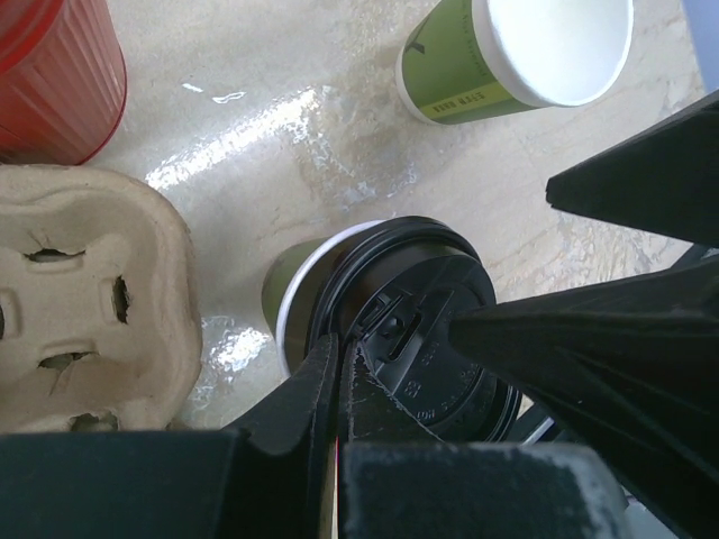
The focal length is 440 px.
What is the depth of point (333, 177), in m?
0.27
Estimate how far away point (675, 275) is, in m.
0.09
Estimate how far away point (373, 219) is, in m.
0.29
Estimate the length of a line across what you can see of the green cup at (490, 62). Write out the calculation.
True size ≈ 12.5 cm
Edge pixels: (397, 62), (625, 62)
Size in the image = 625 - 397 = 228 px
